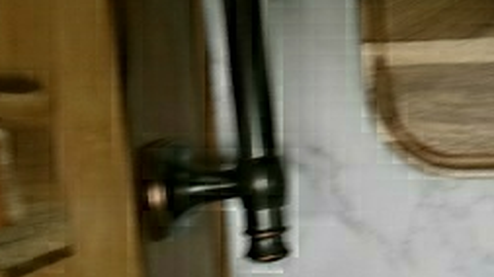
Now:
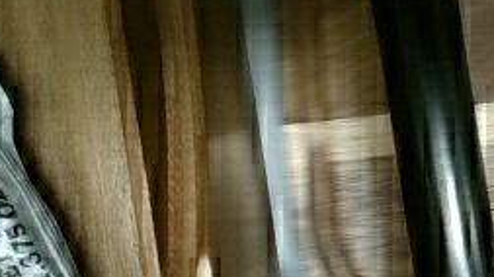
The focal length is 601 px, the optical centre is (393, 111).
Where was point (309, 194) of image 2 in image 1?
[374, 81]
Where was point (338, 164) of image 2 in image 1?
[391, 66]
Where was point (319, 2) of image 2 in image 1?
out of view
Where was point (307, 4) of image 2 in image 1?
out of view
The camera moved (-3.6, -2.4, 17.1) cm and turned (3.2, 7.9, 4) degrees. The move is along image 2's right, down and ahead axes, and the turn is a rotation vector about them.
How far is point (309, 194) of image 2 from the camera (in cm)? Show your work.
In image 1: (374, 81)
Lens distortion: small
Corrected for the turn = (374, 81) rotated by (-3.2, -7.9, -4) degrees = (289, 119)
Shift in y = 119 - 194 = -75 px
Pixels from centre = 119 - 111 = 8 px
Depth = (focal length * move down - pixels from centre * move ahead) / shift = (601 * (-2.4) - 8 * 17.1) / (-75) = (-1442.4 - 136.8) / (-75) = -1579.2 / (-75) = 21.1 cm
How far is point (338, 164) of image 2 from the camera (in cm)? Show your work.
In image 1: (391, 66)
Lens distortion: small
Corrected for the turn = (391, 66) rotated by (-3.2, -7.9, -4) degrees = (306, 103)
Shift in y = 103 - 164 = -61 px
Pixels from centre = 103 - 111 = -8 px
Depth = (focal length * move down - pixels from centre * move ahead) / shift = (601 * (-2.4) - (-8) * 17.1) / (-61) = (-1442.4 - (-136.8)) / (-61) = -1305.6 / (-61) = 21.4 cm
